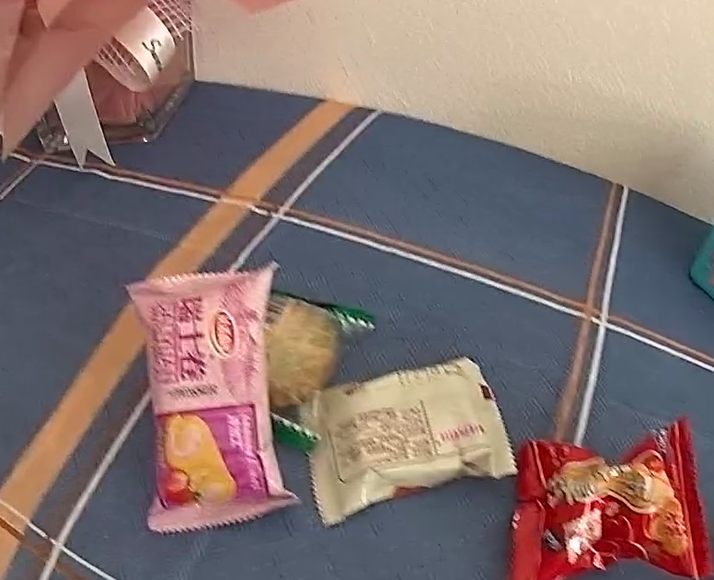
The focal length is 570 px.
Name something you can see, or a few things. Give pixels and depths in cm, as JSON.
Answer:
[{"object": "vase", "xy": [166, 92], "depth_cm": 43.2}, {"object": "beige packet", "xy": [408, 438], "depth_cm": 22.6}, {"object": "red packet", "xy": [608, 519], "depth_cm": 18.5}, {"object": "pink roll-cake packet", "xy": [206, 404], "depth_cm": 20.7}]

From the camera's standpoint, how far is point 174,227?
338mm

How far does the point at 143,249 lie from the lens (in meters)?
0.33

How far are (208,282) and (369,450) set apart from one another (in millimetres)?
96

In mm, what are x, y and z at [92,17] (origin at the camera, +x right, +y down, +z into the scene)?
(-142, -152, 254)

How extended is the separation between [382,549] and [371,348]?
0.326 feet

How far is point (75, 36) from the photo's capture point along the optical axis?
264 mm

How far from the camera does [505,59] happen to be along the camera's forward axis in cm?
37.7

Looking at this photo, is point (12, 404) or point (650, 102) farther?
point (650, 102)

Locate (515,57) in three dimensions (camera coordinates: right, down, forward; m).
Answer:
(0.105, -0.172, 0.374)

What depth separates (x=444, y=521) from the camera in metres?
0.22

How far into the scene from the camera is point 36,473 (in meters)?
0.23

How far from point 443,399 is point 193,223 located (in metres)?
0.19

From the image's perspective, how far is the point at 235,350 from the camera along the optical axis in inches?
8.41

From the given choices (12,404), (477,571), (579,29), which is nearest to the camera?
(477,571)

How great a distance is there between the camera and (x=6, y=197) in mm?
374

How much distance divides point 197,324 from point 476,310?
0.482ft

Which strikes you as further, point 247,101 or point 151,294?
point 247,101
